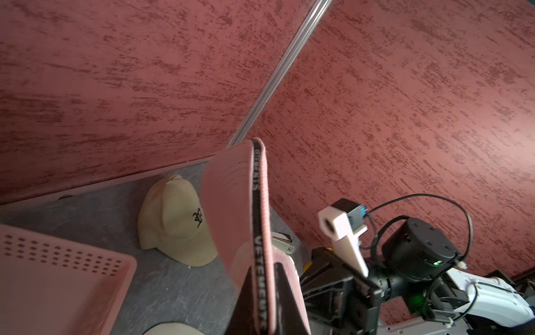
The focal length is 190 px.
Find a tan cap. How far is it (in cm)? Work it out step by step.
Position in the image: (171, 221)
Edge pixels: (156, 183), (184, 263)
Apparent size = √((184 − 156)² + (263 − 183)²) = 85 px
Real size ≈ 20.2 cm
Distance from the camera = focal length × real size ÷ apparent size = 190 × 20.2 ÷ 85 = 45.2 cm
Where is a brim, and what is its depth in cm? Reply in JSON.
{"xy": [194, 253], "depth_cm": 48.6}
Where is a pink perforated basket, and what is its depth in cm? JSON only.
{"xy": [65, 280], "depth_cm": 32.7}
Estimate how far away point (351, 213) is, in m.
0.228
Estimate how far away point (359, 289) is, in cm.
22.7
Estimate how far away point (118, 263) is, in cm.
34.1
